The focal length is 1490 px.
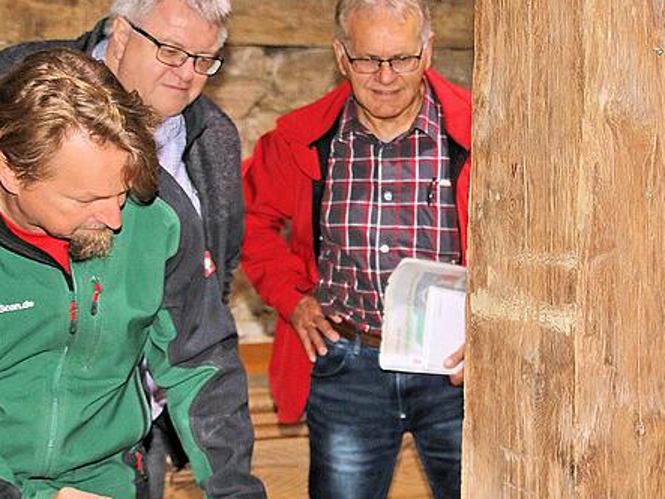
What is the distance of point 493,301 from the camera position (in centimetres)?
196

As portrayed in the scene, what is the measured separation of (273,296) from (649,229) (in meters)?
2.04

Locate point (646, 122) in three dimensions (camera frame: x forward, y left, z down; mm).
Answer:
(1776, -378, -153)

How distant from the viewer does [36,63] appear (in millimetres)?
2339

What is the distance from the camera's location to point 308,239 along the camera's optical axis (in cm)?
368

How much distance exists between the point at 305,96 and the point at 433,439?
2.42 meters

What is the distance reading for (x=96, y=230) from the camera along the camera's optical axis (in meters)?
2.34

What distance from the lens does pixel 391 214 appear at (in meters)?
3.50

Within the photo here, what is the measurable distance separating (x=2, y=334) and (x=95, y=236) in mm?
212

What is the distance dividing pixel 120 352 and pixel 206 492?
1.03ft

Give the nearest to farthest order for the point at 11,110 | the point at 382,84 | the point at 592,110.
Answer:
the point at 592,110 → the point at 11,110 → the point at 382,84

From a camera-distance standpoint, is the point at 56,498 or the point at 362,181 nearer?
the point at 56,498

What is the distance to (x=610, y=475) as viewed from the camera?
71.4 inches

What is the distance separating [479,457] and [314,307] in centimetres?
160

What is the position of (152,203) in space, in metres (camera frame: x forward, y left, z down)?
(2.49, 0.30, -0.08)

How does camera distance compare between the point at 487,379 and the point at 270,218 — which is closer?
the point at 487,379

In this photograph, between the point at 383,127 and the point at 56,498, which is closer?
the point at 56,498

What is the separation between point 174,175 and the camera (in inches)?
127

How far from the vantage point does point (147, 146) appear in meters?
2.37

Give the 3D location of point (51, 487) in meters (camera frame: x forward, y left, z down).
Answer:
(2.48, 0.46, 0.39)

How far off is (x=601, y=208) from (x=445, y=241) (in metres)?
1.74

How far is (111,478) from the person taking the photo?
8.36ft

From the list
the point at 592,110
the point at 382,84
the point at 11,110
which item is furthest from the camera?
the point at 382,84
